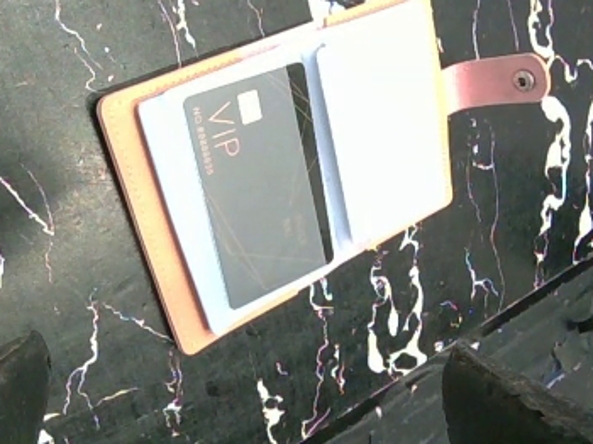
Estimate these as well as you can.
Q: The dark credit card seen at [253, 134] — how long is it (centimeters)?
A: Estimated 8.4 cm.
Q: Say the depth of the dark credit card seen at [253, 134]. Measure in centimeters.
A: Roughly 24.8 cm.
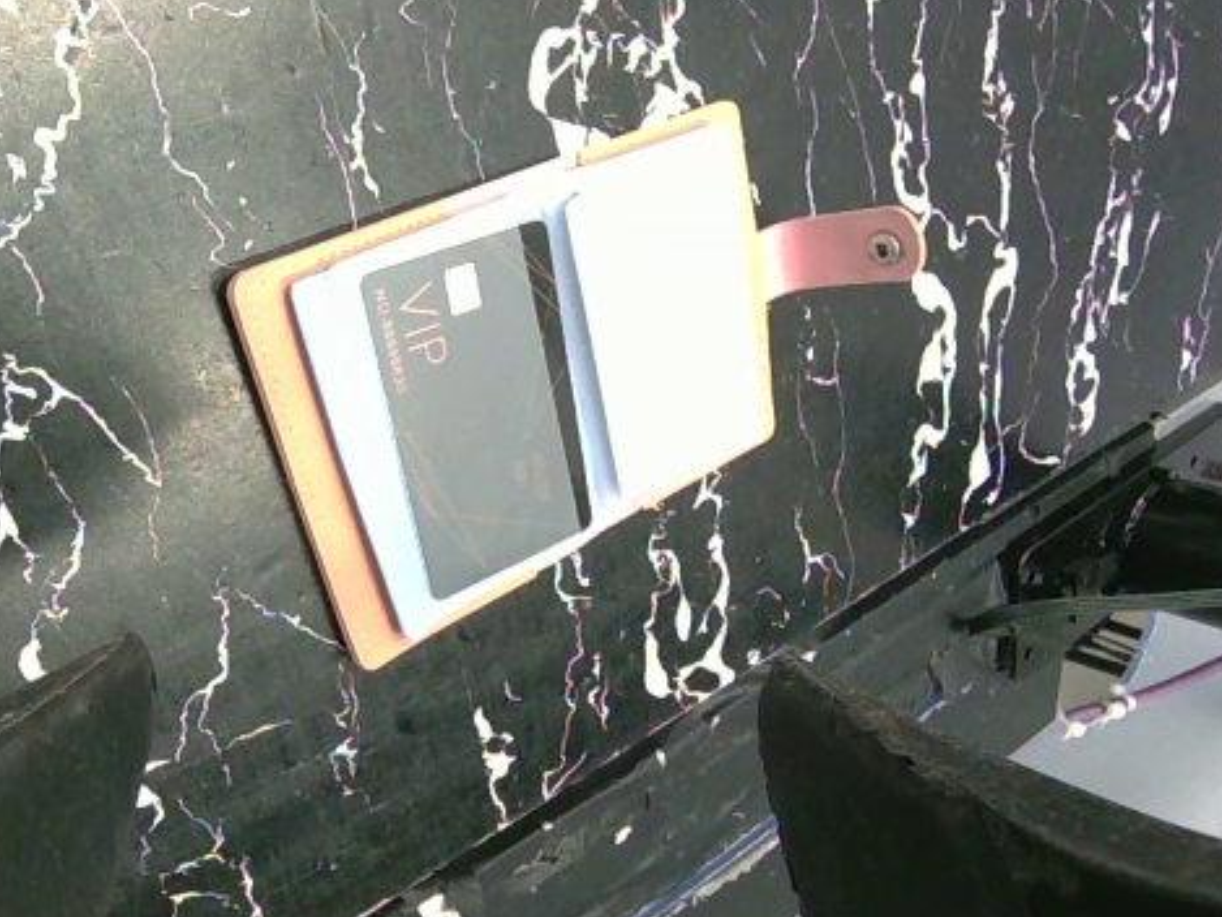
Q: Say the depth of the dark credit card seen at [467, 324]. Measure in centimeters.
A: Roughly 24.7 cm.
